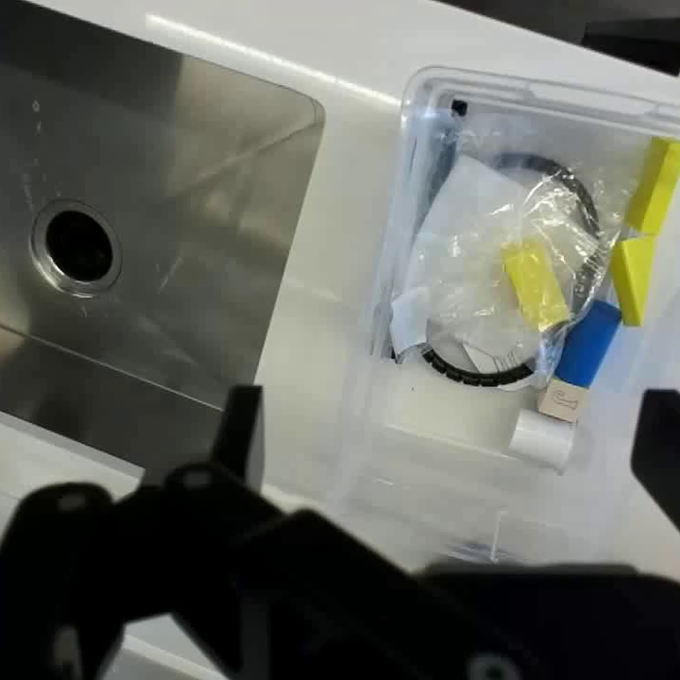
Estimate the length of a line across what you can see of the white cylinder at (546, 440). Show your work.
Actual size ≈ 4.6 cm
Opposite edges: (514, 429), (572, 450)
Size in pixels = √((572 - 514)² + (450 - 429)²) = 62 px
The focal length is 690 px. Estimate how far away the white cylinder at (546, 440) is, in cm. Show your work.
Depth = focal length · actual size / size in pixels = 690 · 4.6 / 62 = 51.2 cm
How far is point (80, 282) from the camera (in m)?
0.841
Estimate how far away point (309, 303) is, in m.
0.587
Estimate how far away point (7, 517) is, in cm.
74.3
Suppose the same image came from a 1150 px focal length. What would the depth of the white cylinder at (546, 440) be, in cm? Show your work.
Depth = focal length · actual size / size in pixels = 1150 · 4.6 / 62 = 85.3 cm
